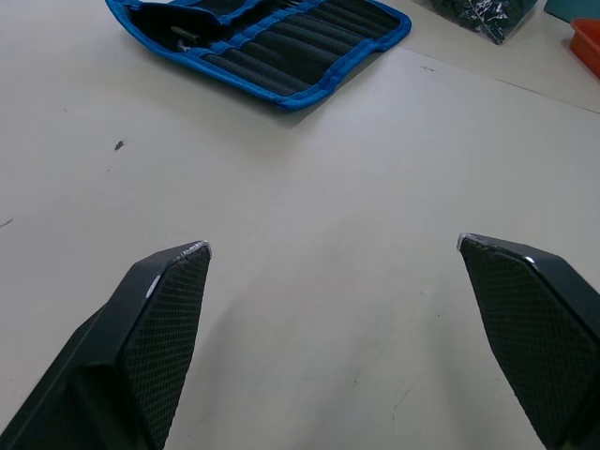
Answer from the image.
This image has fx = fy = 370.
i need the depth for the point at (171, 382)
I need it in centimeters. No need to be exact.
7 centimeters

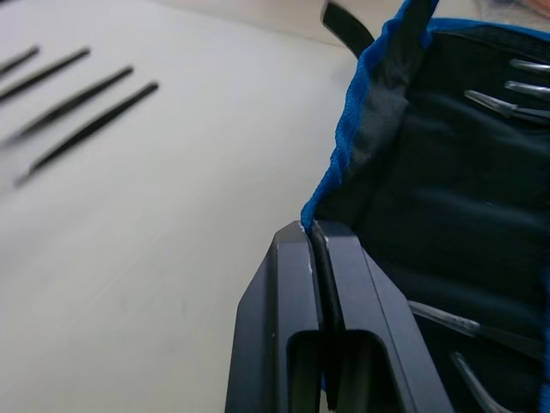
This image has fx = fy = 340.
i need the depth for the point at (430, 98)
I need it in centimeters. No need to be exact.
18 centimeters

